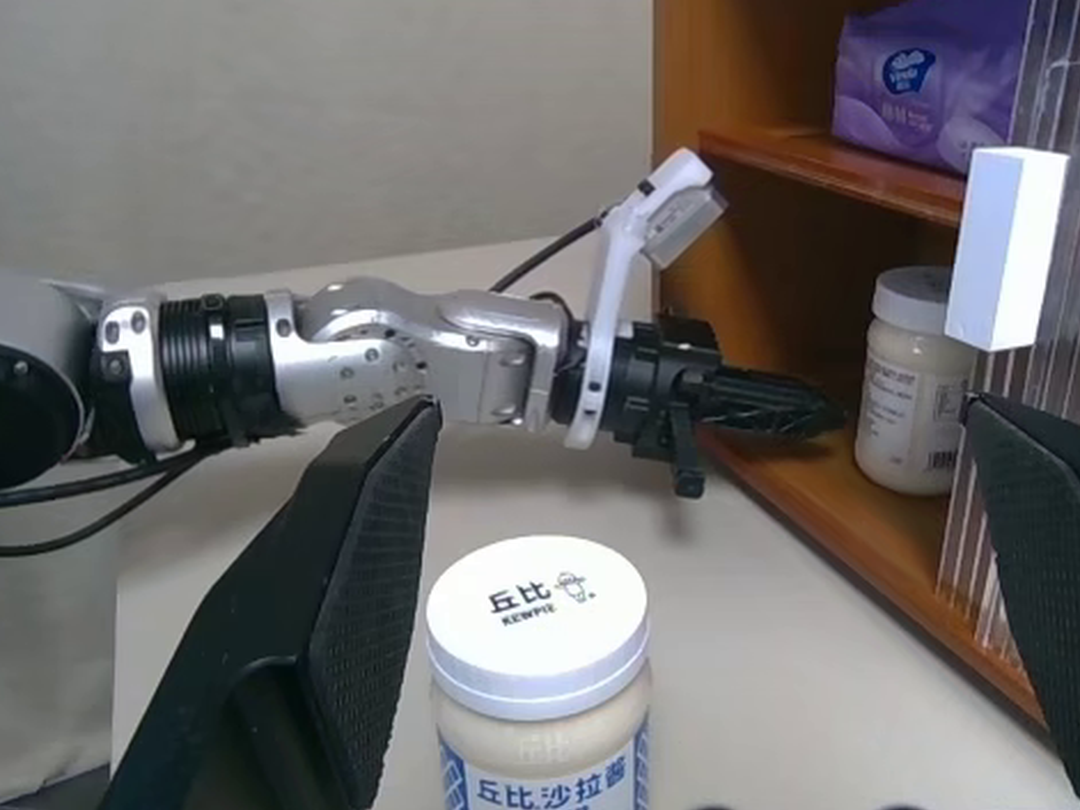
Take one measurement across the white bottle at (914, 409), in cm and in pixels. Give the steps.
Real span ≈ 9.1 cm
Edge pixels: (906, 491), (930, 267)
Span in the image = √((930 − 906)² + (491 − 267)²) = 225 px
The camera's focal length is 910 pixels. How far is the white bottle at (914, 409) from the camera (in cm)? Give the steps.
Depth = focal length × real span ÷ span in the image = 910 × 9.1 ÷ 225 = 36.8 cm
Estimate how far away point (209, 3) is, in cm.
81.6
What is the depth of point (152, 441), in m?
0.319
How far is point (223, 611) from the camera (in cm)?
7.1
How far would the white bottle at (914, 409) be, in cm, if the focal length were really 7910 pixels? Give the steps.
Depth = focal length × real span ÷ span in the image = 7910 × 9.1 ÷ 225 = 319.9 cm
